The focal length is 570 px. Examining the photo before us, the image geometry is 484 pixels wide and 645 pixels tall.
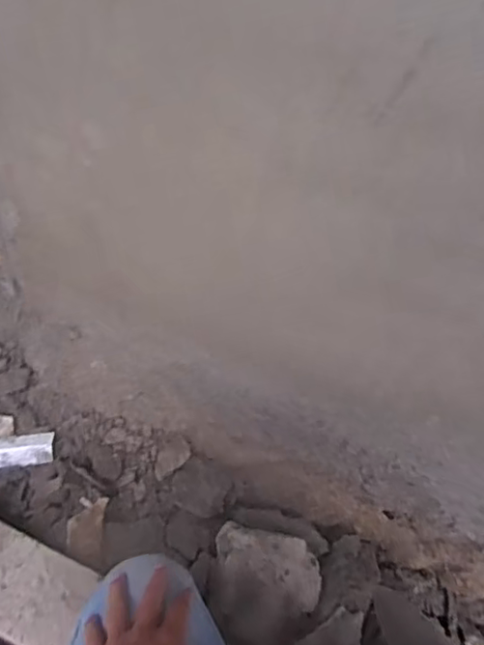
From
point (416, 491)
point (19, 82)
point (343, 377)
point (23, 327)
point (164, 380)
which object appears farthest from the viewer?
point (23, 327)

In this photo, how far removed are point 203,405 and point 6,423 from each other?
393mm

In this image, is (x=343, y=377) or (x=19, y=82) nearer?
(x=19, y=82)

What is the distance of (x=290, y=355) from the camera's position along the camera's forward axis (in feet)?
2.435

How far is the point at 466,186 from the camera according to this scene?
1.483 feet

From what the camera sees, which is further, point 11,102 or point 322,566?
point 322,566

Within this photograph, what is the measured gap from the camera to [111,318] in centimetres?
86.4

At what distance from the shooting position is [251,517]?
0.998 m

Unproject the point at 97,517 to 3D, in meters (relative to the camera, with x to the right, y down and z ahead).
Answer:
(-0.222, 0.293, 0.904)

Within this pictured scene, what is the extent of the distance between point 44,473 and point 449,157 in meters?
0.829

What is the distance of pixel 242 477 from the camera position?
1027 millimetres

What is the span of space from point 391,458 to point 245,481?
312mm

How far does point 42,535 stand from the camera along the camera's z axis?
2.946 feet

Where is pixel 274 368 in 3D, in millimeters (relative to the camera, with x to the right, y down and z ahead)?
(43, 59, 780)

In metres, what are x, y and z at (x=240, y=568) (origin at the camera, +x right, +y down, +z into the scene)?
(-0.005, 0.355, 0.886)

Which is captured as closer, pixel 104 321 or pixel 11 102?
pixel 11 102

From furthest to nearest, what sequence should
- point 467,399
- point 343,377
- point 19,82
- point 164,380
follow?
point 164,380, point 343,377, point 467,399, point 19,82

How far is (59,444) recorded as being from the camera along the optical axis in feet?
3.441

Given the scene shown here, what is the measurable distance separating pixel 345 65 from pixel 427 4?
0.239 ft

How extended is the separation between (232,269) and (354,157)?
0.226 meters

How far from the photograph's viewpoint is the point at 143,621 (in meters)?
0.585

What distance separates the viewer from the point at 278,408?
836 mm

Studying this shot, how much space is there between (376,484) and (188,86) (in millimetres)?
630
